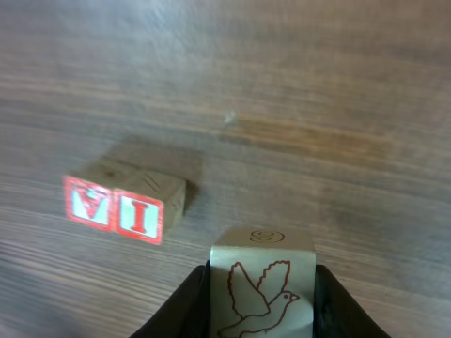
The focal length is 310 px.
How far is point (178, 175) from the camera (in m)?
0.186
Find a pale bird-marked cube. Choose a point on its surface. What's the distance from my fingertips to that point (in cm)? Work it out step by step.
Where the fingertips would meet: at (261, 280), depth ≈ 9.5 cm
Pale bird-marked cube: at (261, 258), depth ≈ 8.5 cm
Ahead = object depth - fingertip depth = 8.5 - 9.5 = -1.0 cm
Right of the fingertips ≈ 0.0 cm
Down from the fingertips ≈ -1.0 cm
Total distance = sqrt(ahead^2 + right^2 + down^2) = sqrt((-1.0)^2 + 0.0^2 + (-1.0)^2) = 1.4 cm
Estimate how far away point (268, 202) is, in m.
0.182
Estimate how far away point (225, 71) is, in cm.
15.8
